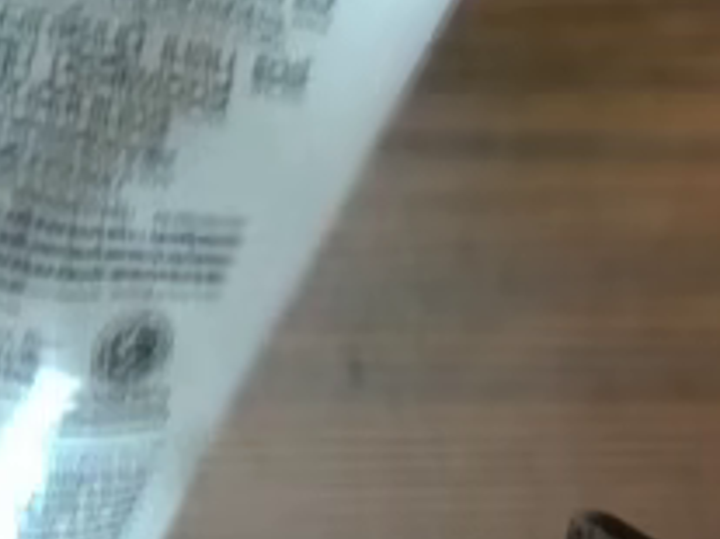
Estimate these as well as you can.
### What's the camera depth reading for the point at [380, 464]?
17.9 centimetres.

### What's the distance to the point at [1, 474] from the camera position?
10.3 centimetres.

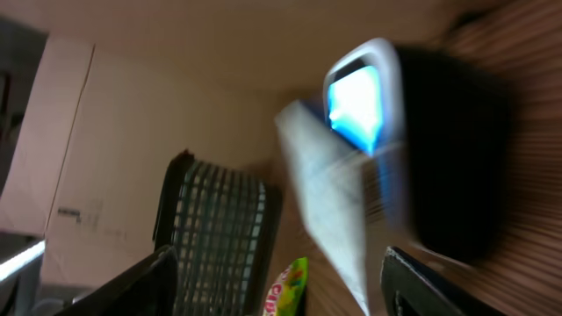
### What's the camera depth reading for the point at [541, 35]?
15.5 centimetres.

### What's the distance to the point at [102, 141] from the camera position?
84.5 centimetres.

